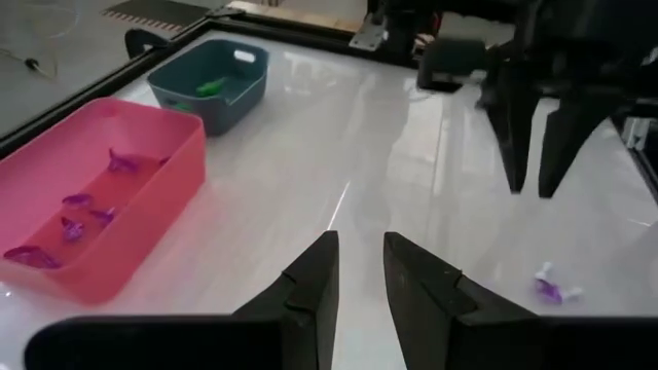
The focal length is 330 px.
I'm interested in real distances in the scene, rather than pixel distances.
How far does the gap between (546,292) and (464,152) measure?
0.640 ft

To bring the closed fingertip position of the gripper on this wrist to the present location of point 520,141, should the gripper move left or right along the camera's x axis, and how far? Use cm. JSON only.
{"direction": "right", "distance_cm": 12.5}

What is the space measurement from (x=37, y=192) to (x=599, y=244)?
1.788 ft

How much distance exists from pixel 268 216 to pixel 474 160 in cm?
26.5

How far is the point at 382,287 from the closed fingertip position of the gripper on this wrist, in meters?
0.194

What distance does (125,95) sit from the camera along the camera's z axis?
0.468m

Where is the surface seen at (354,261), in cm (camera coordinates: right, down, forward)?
(2.0, 6.7, 30.4)

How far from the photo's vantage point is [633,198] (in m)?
0.395

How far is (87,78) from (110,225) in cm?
236.9

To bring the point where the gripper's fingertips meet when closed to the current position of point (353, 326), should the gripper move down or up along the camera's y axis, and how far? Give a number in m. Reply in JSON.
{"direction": "down", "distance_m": 0.090}

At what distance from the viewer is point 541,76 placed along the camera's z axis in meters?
0.230

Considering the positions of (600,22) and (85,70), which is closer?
(600,22)

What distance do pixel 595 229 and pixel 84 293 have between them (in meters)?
0.478

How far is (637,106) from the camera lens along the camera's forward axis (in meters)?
0.241

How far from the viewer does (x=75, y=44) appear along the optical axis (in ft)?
7.673

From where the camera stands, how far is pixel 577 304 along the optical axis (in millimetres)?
289

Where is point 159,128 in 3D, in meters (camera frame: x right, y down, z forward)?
(-0.181, -0.062, 0.348)

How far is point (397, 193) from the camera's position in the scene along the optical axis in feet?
1.213

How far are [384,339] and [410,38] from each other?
503 millimetres

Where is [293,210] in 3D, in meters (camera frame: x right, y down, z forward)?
(-0.039, 0.022, 0.342)

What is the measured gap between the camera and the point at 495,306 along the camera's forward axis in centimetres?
6.1

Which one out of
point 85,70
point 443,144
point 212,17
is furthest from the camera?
point 85,70

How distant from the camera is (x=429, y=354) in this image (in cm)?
6.8

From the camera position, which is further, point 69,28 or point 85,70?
point 69,28

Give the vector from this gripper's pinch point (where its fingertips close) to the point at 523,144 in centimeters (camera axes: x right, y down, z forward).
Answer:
(12.7, -5.0, 12.8)

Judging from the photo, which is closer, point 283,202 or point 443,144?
point 283,202

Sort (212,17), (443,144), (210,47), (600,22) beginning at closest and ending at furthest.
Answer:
1. (600,22)
2. (443,144)
3. (210,47)
4. (212,17)
